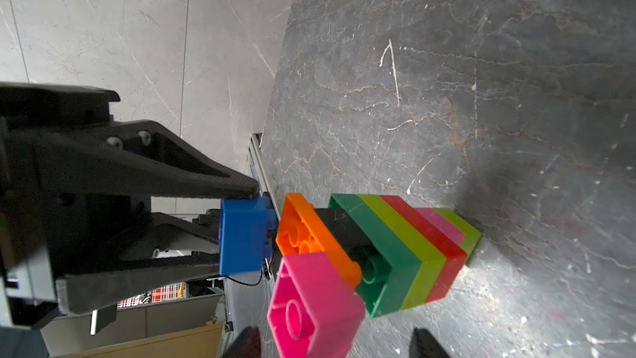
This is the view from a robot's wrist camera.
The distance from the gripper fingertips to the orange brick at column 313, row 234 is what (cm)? 4.3
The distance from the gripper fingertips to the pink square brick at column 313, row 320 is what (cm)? 2.0
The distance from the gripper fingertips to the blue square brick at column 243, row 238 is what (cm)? 6.2
